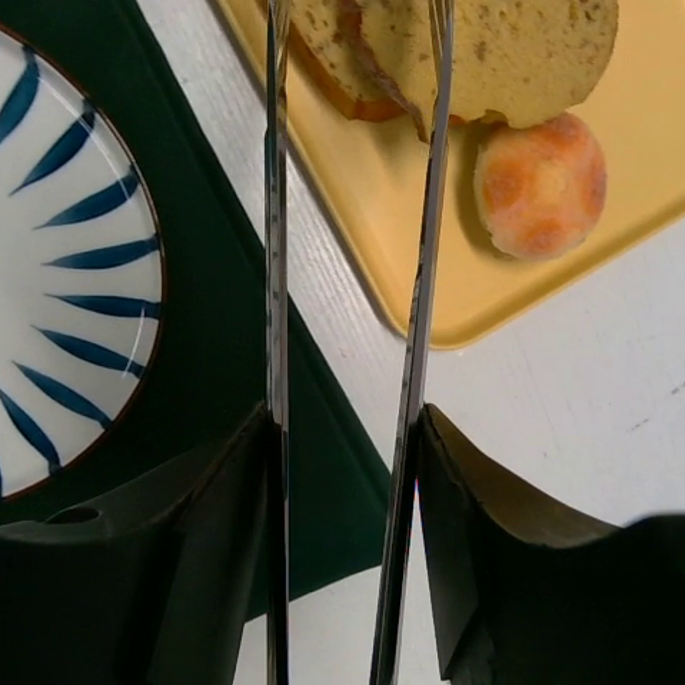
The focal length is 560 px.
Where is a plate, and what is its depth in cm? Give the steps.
Position in the image: (39, 278)
Edge pixels: (36, 55), (36, 484)
Apparent span = 484 − 55 = 429 px
Physical span ≈ 17.3 cm
Distance = focal length × physical span ÷ apparent span = 560 × 17.3 ÷ 429 = 22.6 cm
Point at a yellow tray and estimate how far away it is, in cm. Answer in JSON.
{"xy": [668, 113], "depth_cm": 28.8}
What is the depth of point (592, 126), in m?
0.28
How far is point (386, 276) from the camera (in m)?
0.27
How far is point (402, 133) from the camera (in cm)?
26.2
